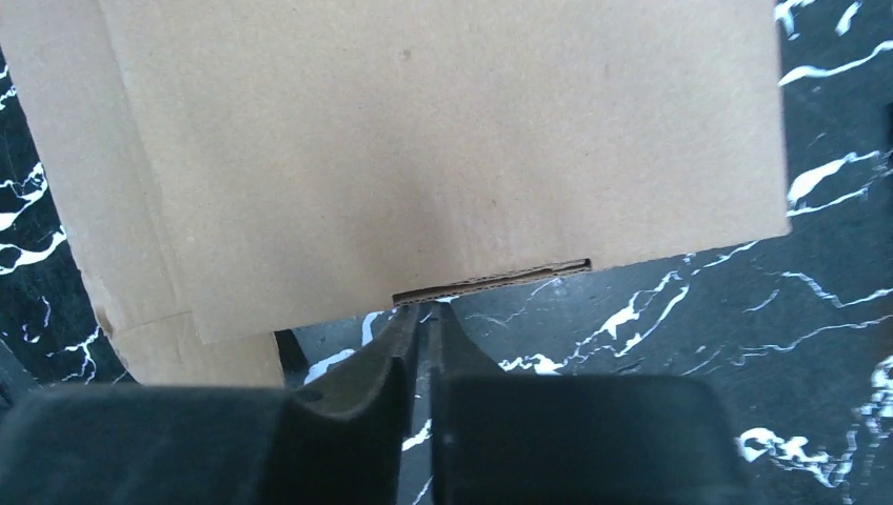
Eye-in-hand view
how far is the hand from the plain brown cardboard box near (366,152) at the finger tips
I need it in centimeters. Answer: approximately 5.4 cm
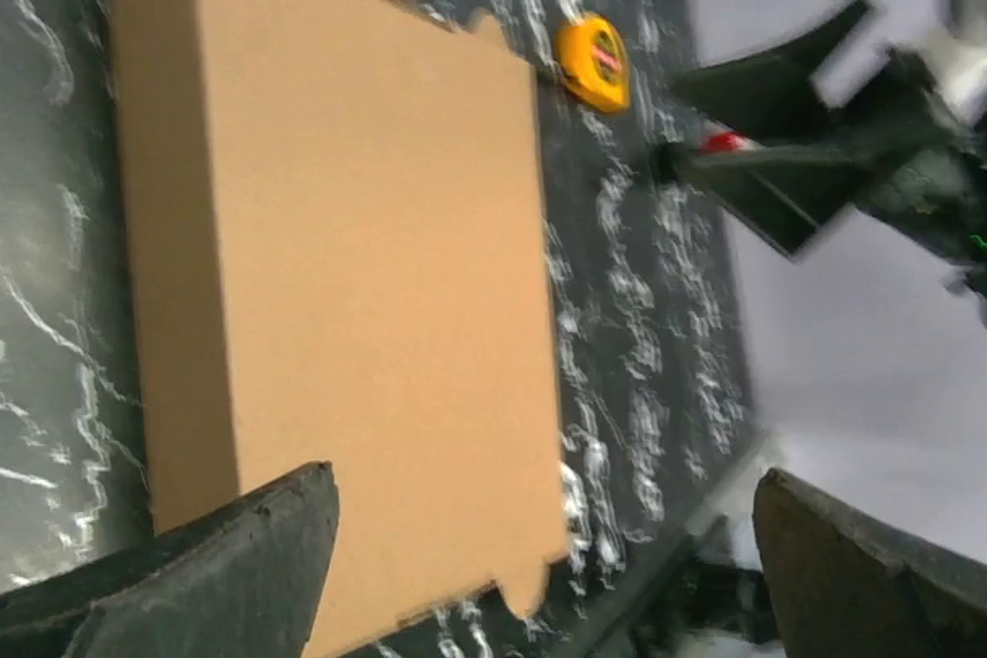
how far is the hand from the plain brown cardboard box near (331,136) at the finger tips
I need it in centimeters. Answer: approximately 18.2 cm
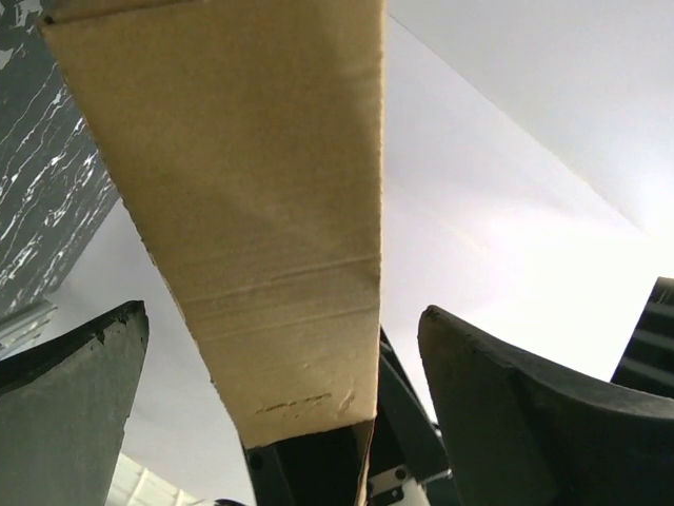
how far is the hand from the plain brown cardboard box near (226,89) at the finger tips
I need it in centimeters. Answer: approximately 8.1 cm
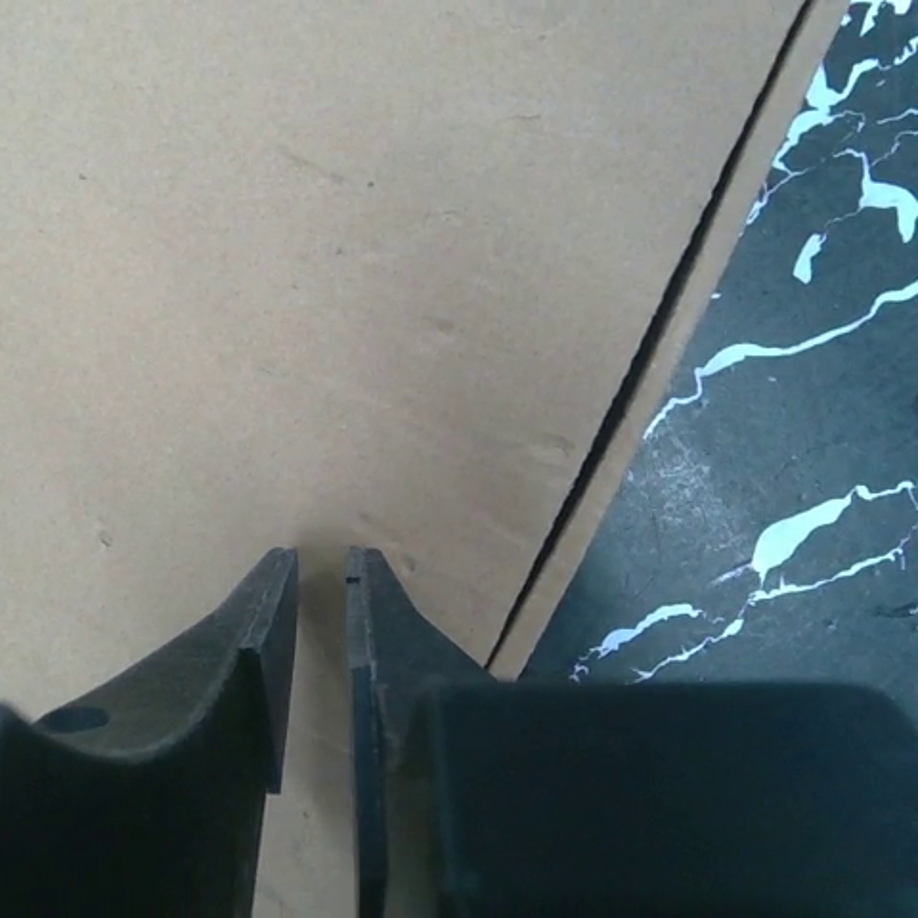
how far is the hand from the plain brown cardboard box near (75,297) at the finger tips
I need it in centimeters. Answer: approximately 7.0 cm
